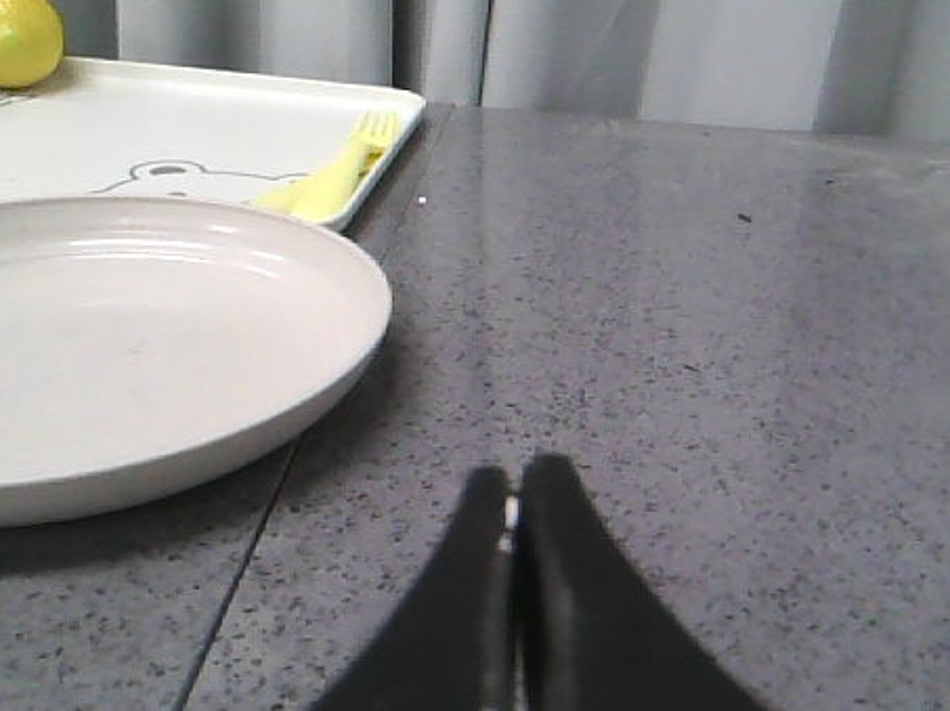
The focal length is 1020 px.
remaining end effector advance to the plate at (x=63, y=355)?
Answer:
roughly 20 centimeters
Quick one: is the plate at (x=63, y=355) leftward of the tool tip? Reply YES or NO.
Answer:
YES
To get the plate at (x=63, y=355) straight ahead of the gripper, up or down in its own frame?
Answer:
down
